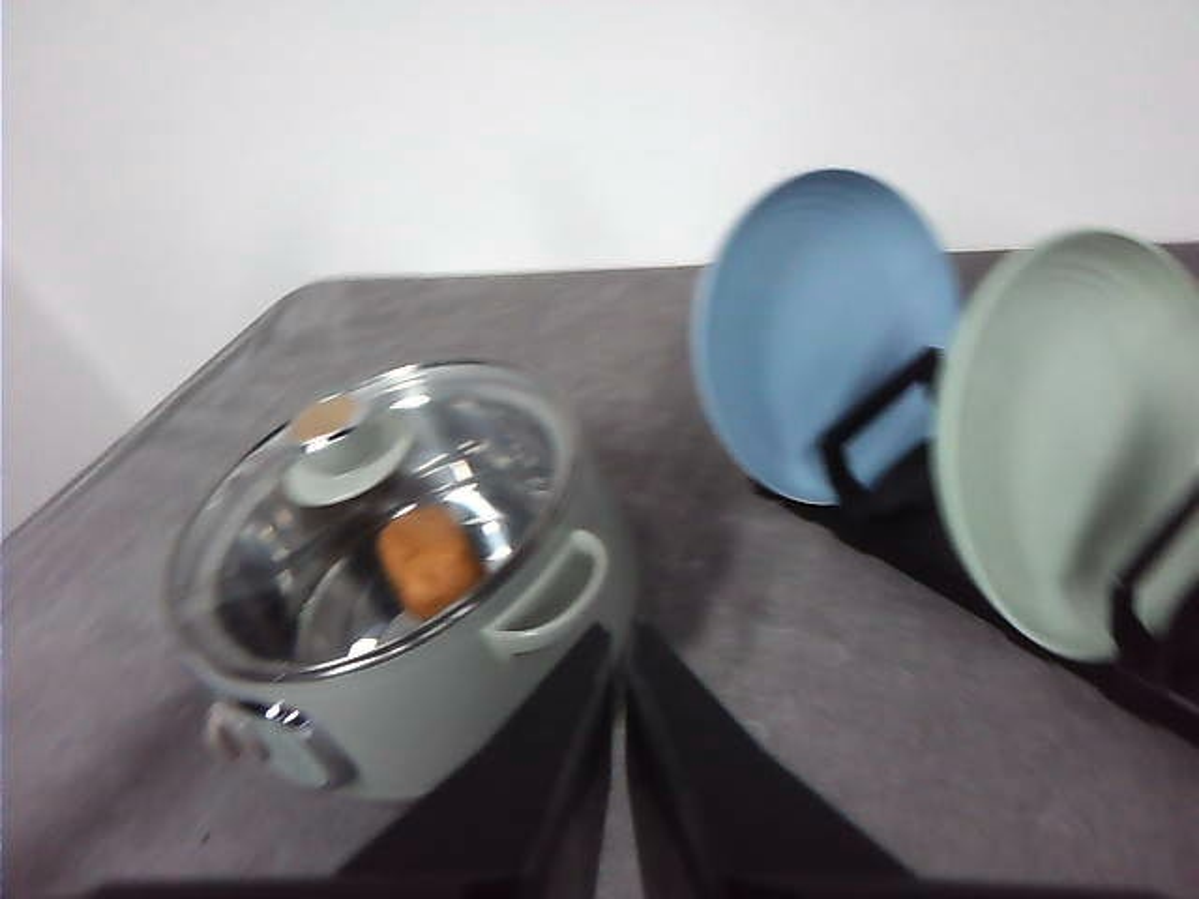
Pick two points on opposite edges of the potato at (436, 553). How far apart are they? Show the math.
Actual size ≈ 5.0 cm
Opposite edges: (390, 581), (468, 535)
Apparent size = sqrt((468 - 390)^2 + (581 - 535)^2) = 91 px
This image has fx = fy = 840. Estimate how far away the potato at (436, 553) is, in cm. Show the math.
Depth = focal length * actual size / apparent size = 840 * 5.0 / 91 = 46.2 cm
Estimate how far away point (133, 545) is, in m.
0.755
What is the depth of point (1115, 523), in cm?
43.4
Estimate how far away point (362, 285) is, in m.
1.045
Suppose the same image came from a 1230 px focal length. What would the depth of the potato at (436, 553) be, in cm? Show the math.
Depth = focal length * actual size / apparent size = 1230 * 5.0 / 91 = 67.6 cm
